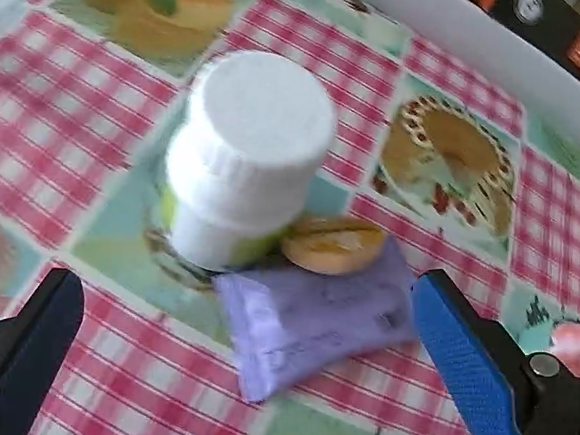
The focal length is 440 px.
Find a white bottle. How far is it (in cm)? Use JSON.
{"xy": [252, 141], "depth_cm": 13.8}
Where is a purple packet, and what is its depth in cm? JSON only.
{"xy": [292, 322], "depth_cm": 19.3}
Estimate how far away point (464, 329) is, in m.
0.08
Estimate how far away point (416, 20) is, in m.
0.40
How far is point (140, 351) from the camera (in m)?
0.19
